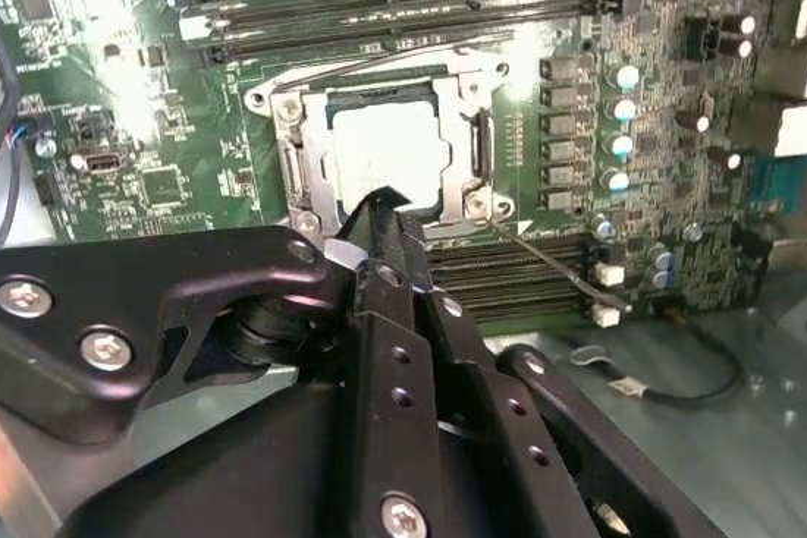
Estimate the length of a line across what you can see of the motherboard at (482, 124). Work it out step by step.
Physical size ≈ 28.5 cm
Opposite edges: (18, 124), (800, 124)
Size in pixels = 800 − 18 = 782 px
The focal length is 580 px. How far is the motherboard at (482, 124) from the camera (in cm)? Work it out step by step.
Depth = focal length × physical size ÷ size in pixels = 580 × 28.5 ÷ 782 = 21.1 cm
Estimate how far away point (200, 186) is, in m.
0.243
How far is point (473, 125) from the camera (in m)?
0.230
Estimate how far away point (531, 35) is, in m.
0.218
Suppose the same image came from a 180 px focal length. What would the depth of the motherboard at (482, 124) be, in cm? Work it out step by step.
Depth = focal length × physical size ÷ size in pixels = 180 × 28.5 ÷ 782 = 6.6 cm
